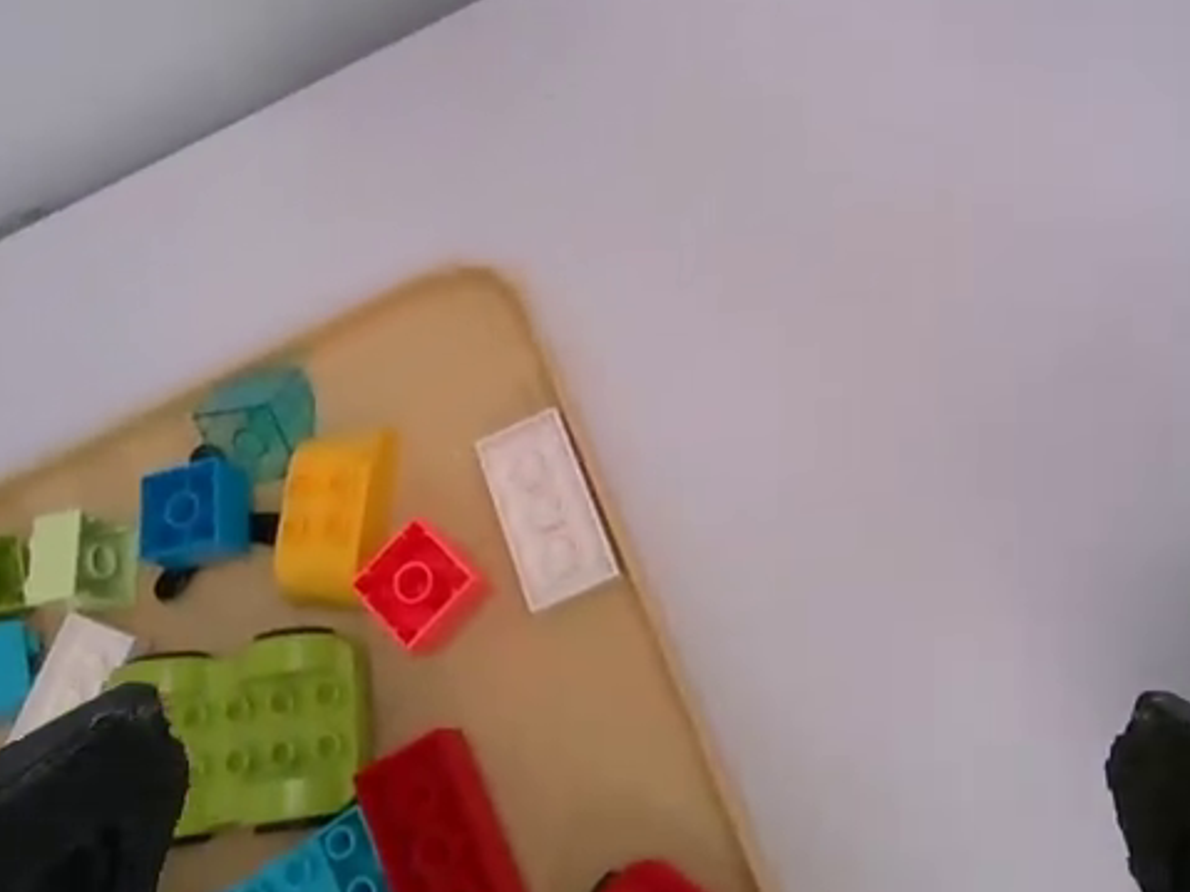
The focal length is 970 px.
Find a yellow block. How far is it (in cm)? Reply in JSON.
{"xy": [336, 480], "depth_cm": 34.0}
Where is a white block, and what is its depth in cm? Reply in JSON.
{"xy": [552, 525], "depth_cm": 32.6}
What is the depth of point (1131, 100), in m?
0.348
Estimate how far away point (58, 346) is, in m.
0.419
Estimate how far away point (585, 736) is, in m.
0.310
